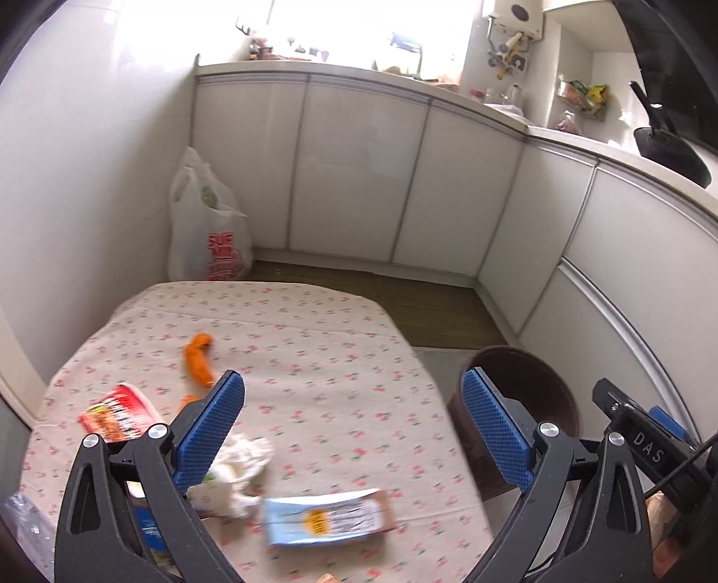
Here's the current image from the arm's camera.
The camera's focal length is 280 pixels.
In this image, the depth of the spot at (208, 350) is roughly 37 cm.
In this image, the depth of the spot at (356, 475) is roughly 27 cm.
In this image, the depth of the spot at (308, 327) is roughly 45 cm.
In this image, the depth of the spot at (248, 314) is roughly 45 cm.
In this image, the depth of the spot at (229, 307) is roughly 45 cm.
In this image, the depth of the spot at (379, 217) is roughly 96 cm.
